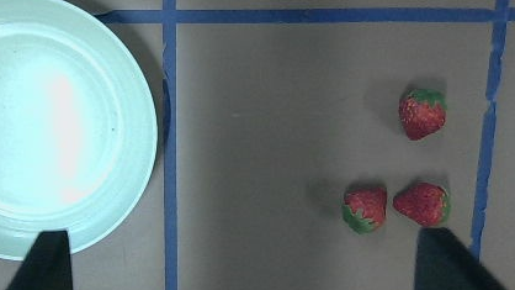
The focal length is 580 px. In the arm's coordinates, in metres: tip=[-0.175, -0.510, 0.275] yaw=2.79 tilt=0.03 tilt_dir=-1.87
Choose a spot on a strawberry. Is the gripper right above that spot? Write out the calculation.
Strawberry: at (421, 107)
Where the gripper would land: (225, 95)
Error right in the picture ≈ 0.136 m
Error up in the picture ≈ -0.007 m
Picture right, in the arm's axes = (cos(yaw), sin(yaw)) = (cos(2.79), sin(2.79)) = (-0.939, 0.344)
Picture up, in the arm's axes = (-sin(yaw), cos(yaw)) = (-0.344, -0.939)
Move = error right · picture right + error up · picture up = 0.136 · (-0.939, 0.344) + (-0.007) · (-0.344, -0.939) = (-0.125, 0.053) m
Goal = tip + move = (-0.175, -0.510) + (-0.125, 0.053) = (-0.300, -0.457) m
Length of the move = √((-0.125)² + 0.053²) = 0.136 m
Lined up (within 0.02 m)? 0.136 ≥ 0.02, so no
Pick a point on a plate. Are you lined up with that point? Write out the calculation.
Plate: at (22, 130)
Where the gripper would land: (225, 95)
Error right in the picture ≈ -0.152 m
Error up in the picture ≈ -0.023 m
Picture right, in the arm's axes = (cos(yaw), sin(yaw)) = (cos(2.79), sin(2.79)) = (-0.939, 0.344)
Picture up, in the arm's axes = (-sin(yaw), cos(yaw)) = (-0.344, -0.939)
Move = error right · picture right + error up · picture up = -0.152 · (-0.939, 0.344) + (-0.023) · (-0.344, -0.939) = (0.151, -0.031) m
Goal = tip + move = (-0.175, -0.510) + (0.151, -0.031) = (-0.024, -0.541) m
Length of the move = √(0.151² + (-0.031)²) = 0.154 m
Lined up (within 0.02 m)? 0.154 ≥ 0.02, so no
